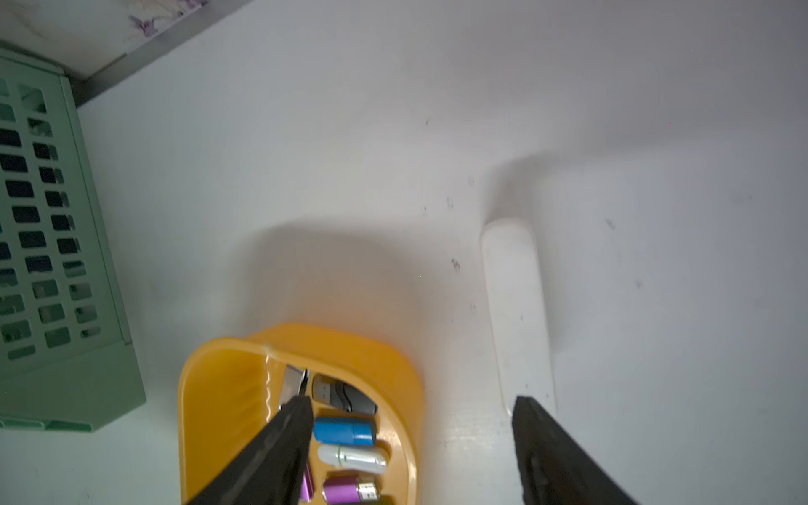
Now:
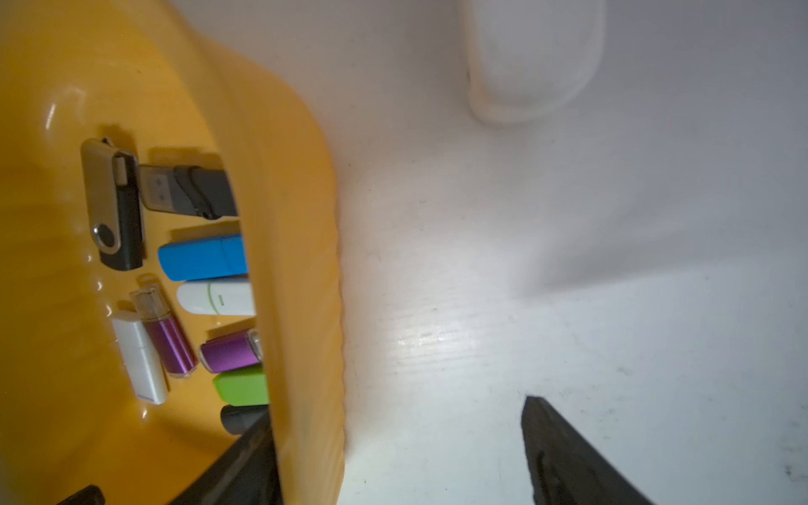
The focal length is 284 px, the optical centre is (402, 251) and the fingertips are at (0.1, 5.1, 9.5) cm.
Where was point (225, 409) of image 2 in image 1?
out of view
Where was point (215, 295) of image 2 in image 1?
[342, 454]
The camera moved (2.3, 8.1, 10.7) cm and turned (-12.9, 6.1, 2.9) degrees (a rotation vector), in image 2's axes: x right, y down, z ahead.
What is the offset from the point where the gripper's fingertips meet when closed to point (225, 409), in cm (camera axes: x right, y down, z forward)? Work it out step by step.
In image 1: out of view, so can't triangulate
Depth: about 16.1 cm
Right of the camera: about -10.1 cm
Down from the camera: about 8.4 cm
From the fingertips = (right, down, depth) - fingertips = (-10.1, 8.4, 16.1) - (0.1, 5.1, 9.5) = (-10.2, 3.3, 6.6) cm
Between the fingers? no
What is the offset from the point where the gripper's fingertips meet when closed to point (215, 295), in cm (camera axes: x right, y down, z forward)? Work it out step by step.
In image 1: (342, 454)
Lens distortion: small
With the camera's turn undone = (342, 454) rotated by (12.9, -6.1, -2.9) degrees = (327, 376)
Parallax in x = 327 - 215 = 112 px
Pixels from centre = 327 - 402 = -75 px
Depth = (focal length * move right - pixels from centre * move ahead) / parallax = (284 * 2.3 - (-75) * 10.7) / 112 = (653.2 - (-802.5)) / 112 = 1455.7 / 112 = 13.0 cm
Right of the camera = (x - centre x) * depth / focal length = (215 - 402) * 13.0 / 284 = -8.6 cm
Down from the camera = (y - centre y) * depth / focal length = (295 - 251) * 13.0 / 284 = 2.0 cm
From the fingertips = (right, down, depth) - fingertips = (-8.6, 2.0, 13.0) - (0.1, 5.1, 9.5) = (-8.7, -3.1, 3.5) cm
Between the fingers? no
